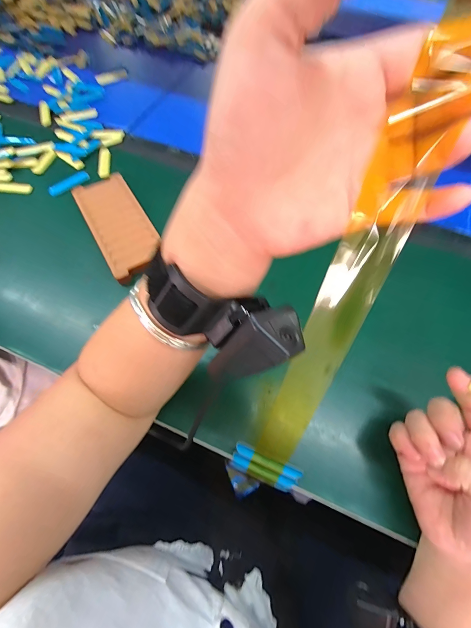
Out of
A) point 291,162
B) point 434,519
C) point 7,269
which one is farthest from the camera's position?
point 7,269

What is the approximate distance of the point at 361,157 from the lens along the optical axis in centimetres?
13.9

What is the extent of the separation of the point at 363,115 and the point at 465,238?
0.373 m

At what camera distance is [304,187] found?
126mm

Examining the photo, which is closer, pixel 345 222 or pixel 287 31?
pixel 287 31

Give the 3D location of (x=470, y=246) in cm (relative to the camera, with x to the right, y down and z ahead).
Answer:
(32.0, -9.2, 38.8)

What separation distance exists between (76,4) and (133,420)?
946mm

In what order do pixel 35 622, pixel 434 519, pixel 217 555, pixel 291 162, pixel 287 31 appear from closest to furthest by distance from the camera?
pixel 287 31
pixel 291 162
pixel 35 622
pixel 434 519
pixel 217 555

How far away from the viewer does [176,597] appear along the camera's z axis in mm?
205

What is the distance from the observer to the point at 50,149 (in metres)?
0.452

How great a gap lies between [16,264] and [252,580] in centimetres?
50.8

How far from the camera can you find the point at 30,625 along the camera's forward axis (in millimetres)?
144

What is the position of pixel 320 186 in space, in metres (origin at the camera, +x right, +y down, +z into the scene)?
(0.039, -0.059, 0.132)

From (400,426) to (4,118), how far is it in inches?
28.75

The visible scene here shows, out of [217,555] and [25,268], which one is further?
[25,268]

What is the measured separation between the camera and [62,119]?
1.586 ft

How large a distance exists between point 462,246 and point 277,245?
0.385 m

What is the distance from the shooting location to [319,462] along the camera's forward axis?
0.271m

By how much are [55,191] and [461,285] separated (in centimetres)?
57.2

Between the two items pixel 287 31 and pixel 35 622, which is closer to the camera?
pixel 287 31

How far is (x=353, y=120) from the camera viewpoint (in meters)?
0.131

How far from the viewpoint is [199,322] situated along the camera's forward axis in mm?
169

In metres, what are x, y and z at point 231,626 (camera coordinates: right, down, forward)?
(-0.003, 0.222, 0.202)
